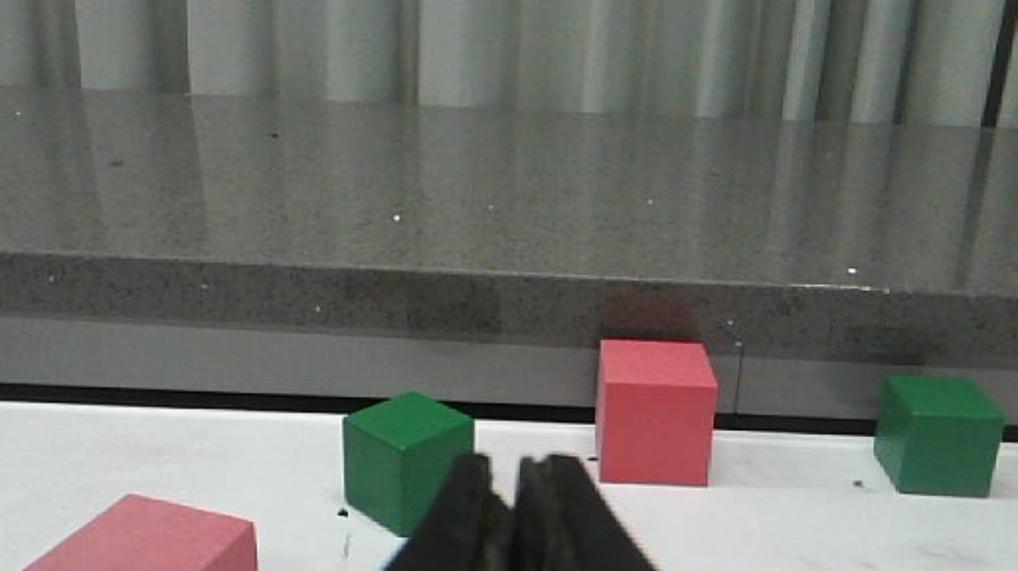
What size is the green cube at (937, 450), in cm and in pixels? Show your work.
Physical span ≈ 6.4 cm
Edge pixels: (935, 492), (942, 378)
Span in pixels = sqrt((942 - 935)^2 + (492 - 378)^2) = 114 px
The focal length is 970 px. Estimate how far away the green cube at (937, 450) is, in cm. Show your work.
Depth = focal length * physical span / span in pixels = 970 * 6.4 / 114 = 54.5 cm
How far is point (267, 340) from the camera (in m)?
0.589
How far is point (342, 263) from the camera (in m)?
0.570
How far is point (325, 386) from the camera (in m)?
0.601
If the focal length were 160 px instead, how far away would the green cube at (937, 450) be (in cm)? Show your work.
Depth = focal length * physical span / span in pixels = 160 * 6.4 / 114 = 9.0 cm
